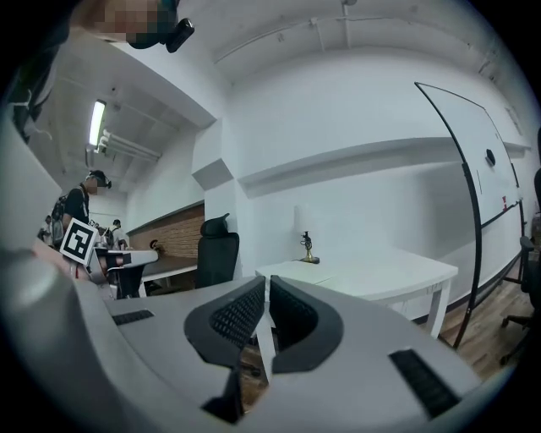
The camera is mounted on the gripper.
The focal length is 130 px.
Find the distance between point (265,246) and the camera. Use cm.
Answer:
108.4cm.
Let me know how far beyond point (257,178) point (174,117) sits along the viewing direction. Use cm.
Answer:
54.5cm.
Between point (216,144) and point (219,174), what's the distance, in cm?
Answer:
27.7cm.
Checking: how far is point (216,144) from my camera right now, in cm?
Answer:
100.0cm.
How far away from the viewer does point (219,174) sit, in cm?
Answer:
105.8cm.
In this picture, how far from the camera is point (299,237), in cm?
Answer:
97.6cm.
